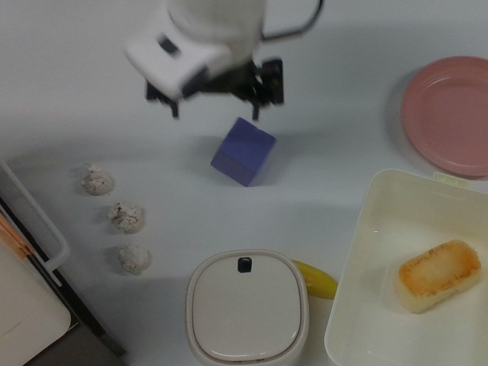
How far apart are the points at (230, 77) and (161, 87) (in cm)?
8.9
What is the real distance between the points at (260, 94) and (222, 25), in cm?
19.6
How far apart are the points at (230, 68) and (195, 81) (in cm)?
4.8
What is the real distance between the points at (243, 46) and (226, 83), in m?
0.069
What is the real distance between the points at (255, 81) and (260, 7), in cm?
17.3
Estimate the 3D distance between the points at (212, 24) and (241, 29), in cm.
2.7
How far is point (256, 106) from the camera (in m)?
0.764
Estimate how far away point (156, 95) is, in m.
0.731
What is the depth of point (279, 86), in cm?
71.9
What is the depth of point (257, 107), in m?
0.767
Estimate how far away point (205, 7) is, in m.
0.532
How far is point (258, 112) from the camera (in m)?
0.786
